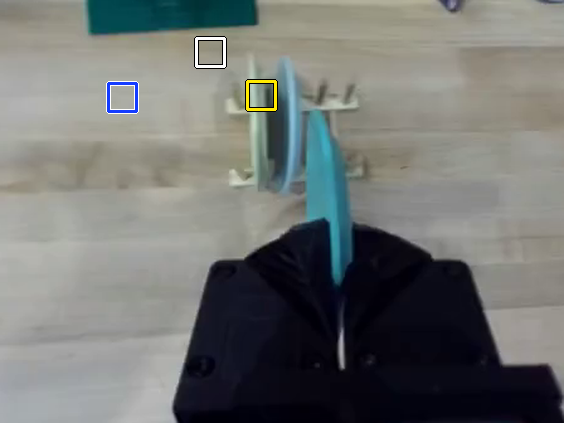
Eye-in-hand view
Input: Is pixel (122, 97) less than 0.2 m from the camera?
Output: no
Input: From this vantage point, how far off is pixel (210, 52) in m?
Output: about 0.462 m
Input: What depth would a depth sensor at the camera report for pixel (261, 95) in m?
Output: about 0.346 m
